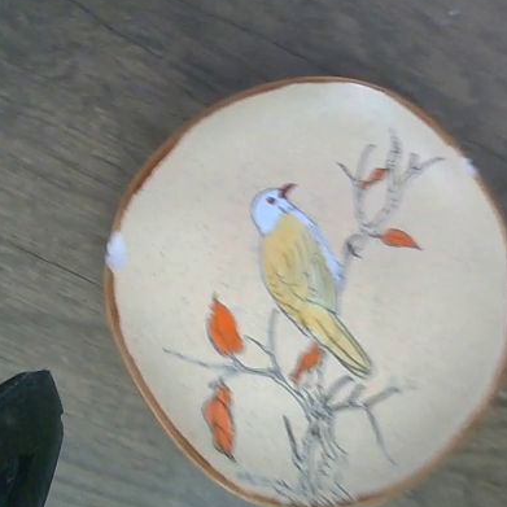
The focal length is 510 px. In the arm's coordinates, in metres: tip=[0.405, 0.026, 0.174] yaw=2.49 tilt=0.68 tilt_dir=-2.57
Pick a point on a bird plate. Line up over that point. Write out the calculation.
Bird plate: pixel (314, 304)
Going straight down, the gripper lands at: (212, 350)
Offset right in the image ≈ 0.050 m
Offset up in the image ≈ 0.020 m
Image right, in the arm's axes = (cos(yaw), sin(yaw)) = (cos(2.49), sin(2.49)) = (-0.795, 0.606)
Image up, in the arm's axes = (-sin(yaw), cos(yaw)) = (-0.606, -0.795)
Move = offset right × image right + offset up × image up = 0.050 × (-0.795, 0.606) + 0.020 × (-0.606, -0.795) = (-0.052, 0.014) m
New position = tip + move = (0.405, 0.026) + (-0.052, 0.014) = (0.353, 0.040) m
Distance to move = √((-0.052)² + 0.014²) = 0.054 m
Lined up before the move (within 0.02 m)? 0.054 ≥ 0.02, so no
